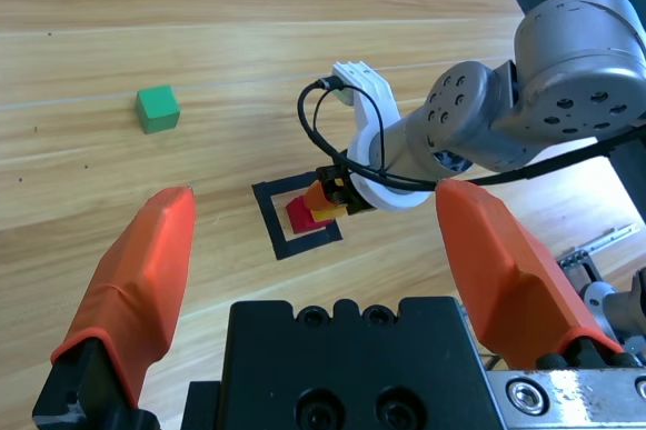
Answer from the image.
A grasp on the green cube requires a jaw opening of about 0.051 m.
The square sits 0.559 m from the camera.
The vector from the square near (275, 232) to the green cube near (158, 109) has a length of 0.208 m.
